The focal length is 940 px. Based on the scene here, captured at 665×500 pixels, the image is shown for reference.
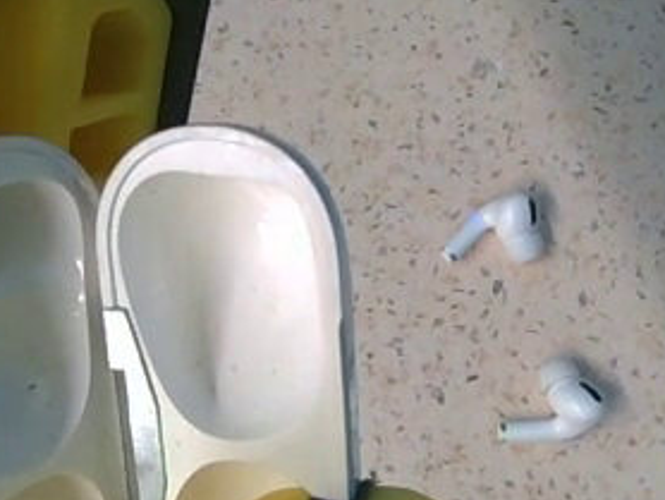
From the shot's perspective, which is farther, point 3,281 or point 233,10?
point 233,10

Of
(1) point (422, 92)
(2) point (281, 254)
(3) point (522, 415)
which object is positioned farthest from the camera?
(1) point (422, 92)

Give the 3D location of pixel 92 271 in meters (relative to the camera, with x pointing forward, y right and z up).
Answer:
(0.090, -0.023, -0.002)

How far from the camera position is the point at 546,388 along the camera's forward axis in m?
0.28

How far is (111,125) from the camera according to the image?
0.334ft

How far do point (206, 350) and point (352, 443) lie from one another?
1.6 centimetres

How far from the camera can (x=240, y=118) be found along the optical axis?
31.7 centimetres

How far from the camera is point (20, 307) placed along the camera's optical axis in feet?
0.29

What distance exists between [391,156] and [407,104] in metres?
0.02

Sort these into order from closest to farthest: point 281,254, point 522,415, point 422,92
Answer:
1. point 281,254
2. point 522,415
3. point 422,92

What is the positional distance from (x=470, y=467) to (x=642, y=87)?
0.438 feet

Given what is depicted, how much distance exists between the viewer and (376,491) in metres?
0.09

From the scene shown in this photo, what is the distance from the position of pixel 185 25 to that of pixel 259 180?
0.112ft

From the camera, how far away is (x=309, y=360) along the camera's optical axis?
0.08m

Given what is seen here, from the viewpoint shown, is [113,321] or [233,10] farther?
[233,10]

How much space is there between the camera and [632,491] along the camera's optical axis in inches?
11.12

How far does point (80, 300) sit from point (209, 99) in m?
0.24

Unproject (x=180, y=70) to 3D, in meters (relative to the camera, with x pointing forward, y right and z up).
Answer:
(0.107, -0.018, 0.021)

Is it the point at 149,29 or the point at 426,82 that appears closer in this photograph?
the point at 149,29

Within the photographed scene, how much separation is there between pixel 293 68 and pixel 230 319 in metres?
0.24

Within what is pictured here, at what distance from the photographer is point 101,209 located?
8.4 centimetres

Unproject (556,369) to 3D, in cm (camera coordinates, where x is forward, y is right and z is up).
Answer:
(28.4, 6.7, -3.6)

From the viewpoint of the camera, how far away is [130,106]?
102mm
